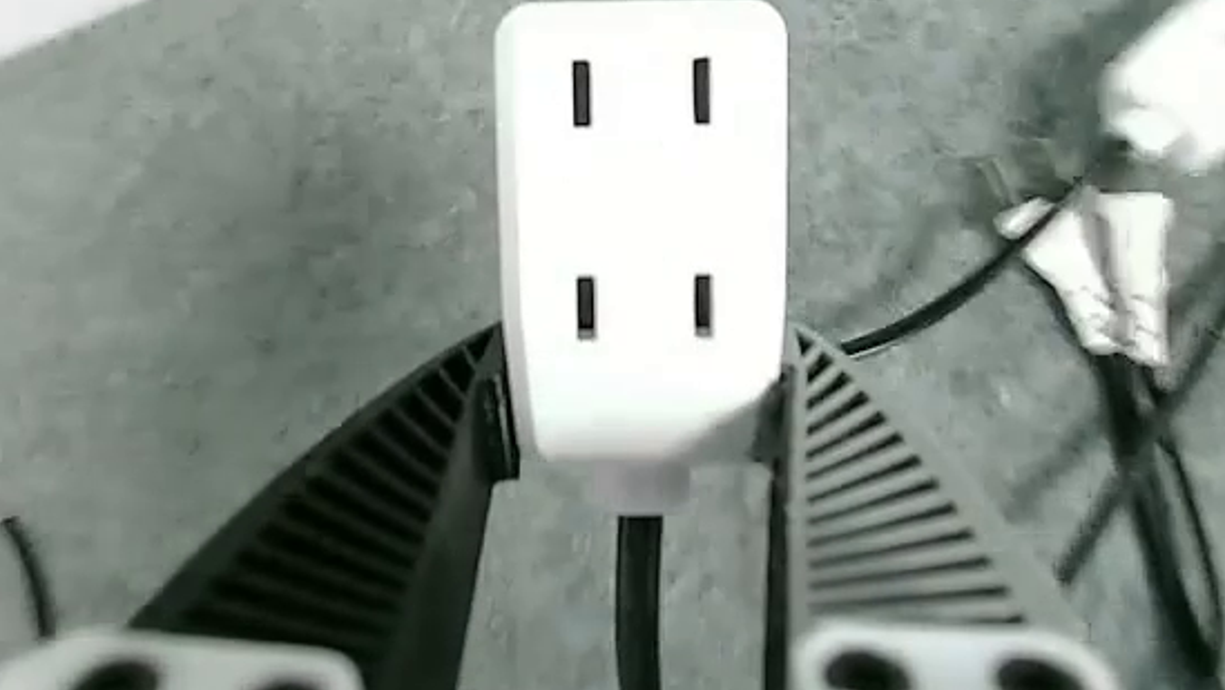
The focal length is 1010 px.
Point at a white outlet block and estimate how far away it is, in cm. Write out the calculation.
Location: (641, 260)
Edges: (640, 1), (640, 467)
Size in pixels = 467 - 1 = 466 px
Actual size ≈ 5.3 cm
Distance = focal length * actual size / size in pixels = 1010 * 5.3 / 466 = 11.5 cm
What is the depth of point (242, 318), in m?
0.33
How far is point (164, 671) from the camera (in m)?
0.07
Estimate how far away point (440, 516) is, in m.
0.10
